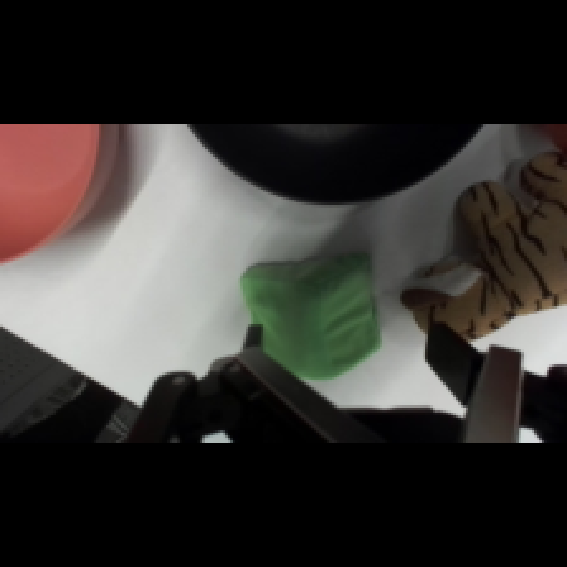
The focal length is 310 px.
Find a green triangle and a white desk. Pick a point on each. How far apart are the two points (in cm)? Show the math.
Green triangle: at (312, 315), depth: about 19.4 cm
White desk: at (178, 279), depth: about 23.4 cm
Offset in the image plane: about 10.2 cm
Depth offset = 23.4 - 19.4 = 4.0 cm
Total distance = sqrt(offset in the image plane^2 + depth offset^2) = sqrt(10.2^2 + 4.0^2) = 11.0 cm
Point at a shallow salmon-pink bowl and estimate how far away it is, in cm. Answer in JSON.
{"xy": [51, 183], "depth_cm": 21.3}
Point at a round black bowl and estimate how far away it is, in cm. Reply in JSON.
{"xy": [335, 158], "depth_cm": 20.3}
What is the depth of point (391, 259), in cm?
23.4
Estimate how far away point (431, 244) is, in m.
0.23
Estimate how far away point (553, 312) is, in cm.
24.8
